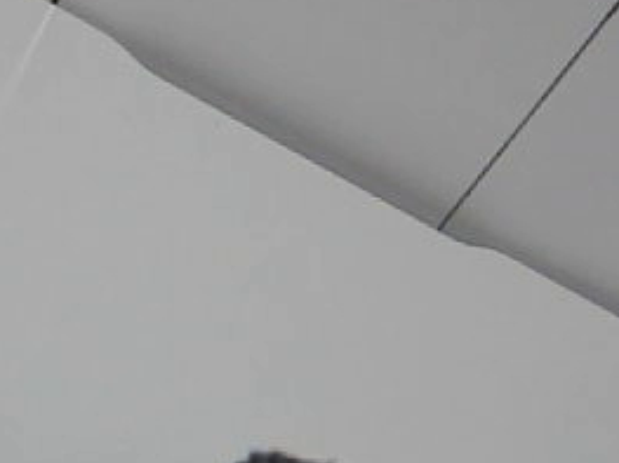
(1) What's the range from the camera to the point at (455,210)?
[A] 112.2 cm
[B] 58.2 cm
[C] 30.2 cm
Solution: A
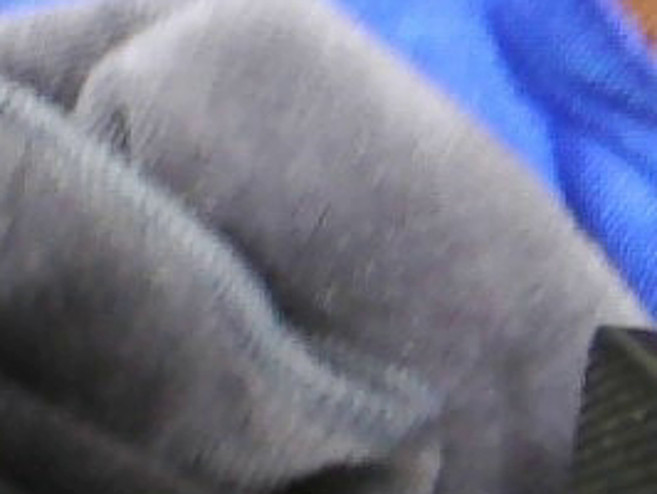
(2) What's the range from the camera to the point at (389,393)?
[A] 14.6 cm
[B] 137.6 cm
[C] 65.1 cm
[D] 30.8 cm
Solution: A
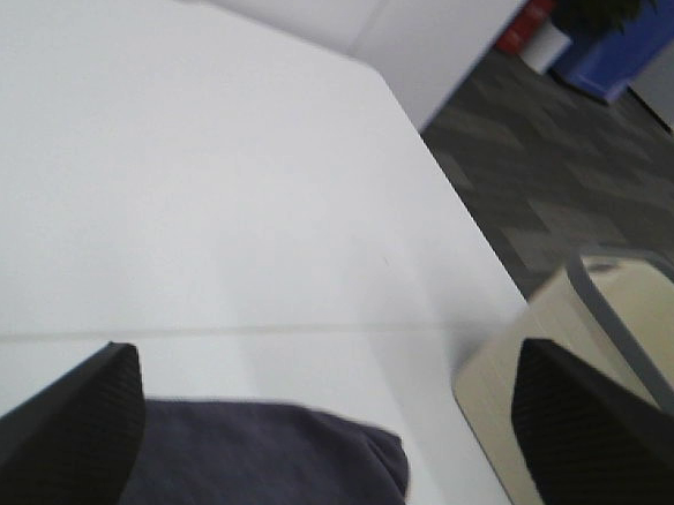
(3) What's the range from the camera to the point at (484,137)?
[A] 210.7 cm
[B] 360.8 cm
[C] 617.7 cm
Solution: B
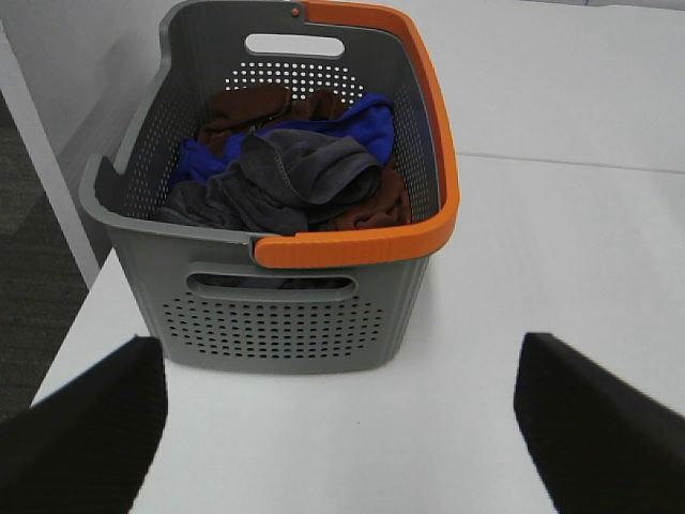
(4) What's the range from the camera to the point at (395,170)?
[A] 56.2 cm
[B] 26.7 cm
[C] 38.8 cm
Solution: A
